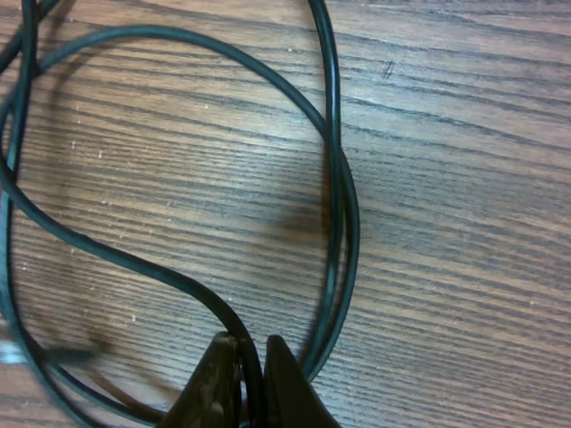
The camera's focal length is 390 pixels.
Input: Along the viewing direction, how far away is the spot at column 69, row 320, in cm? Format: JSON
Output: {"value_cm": 16.0}
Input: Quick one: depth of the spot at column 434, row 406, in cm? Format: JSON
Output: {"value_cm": 15.0}
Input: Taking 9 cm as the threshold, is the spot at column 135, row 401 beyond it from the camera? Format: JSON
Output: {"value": true}
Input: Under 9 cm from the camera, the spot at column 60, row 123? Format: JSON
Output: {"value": false}
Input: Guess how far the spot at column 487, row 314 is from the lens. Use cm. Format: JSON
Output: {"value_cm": 14.6}
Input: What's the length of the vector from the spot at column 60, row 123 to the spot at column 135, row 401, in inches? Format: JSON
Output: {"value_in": 4.8}
